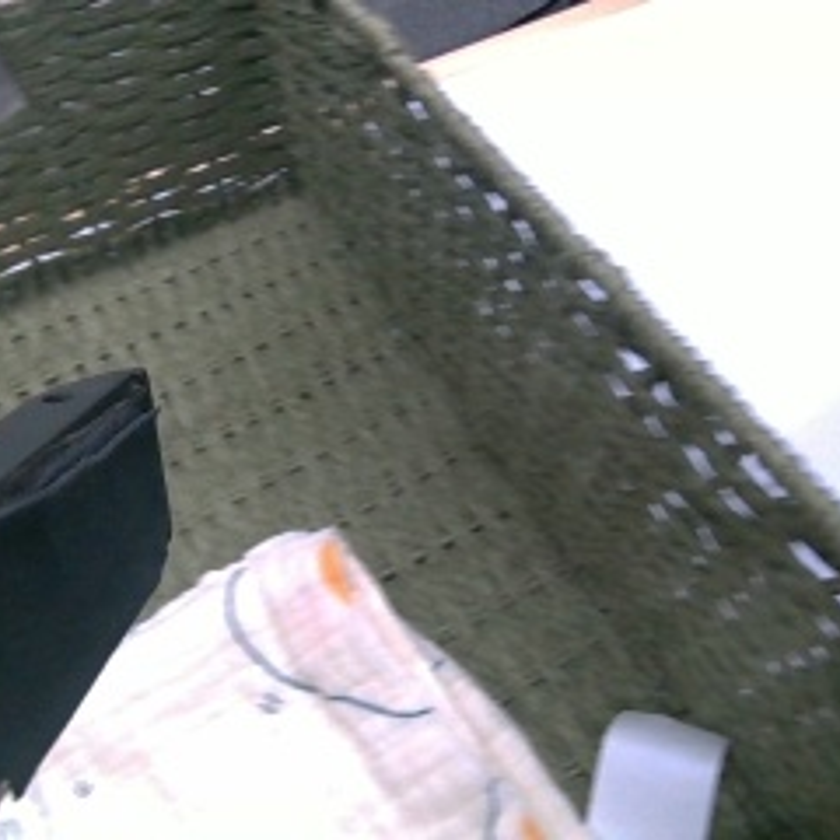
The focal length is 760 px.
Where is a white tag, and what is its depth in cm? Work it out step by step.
Position in the image: (649, 778)
Endpoints: (595, 769), (715, 793)
Size in the image = √((715 - 595)² + (793 - 769)²) = 122 px
Real size ≈ 3.1 cm
Depth = focal length × real size / size in the image = 760 × 3.1 / 122 = 19.3 cm
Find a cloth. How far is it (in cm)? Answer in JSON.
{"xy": [271, 719], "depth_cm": 19.7}
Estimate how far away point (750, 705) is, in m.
0.18
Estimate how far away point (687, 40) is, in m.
0.40
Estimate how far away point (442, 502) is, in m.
0.25
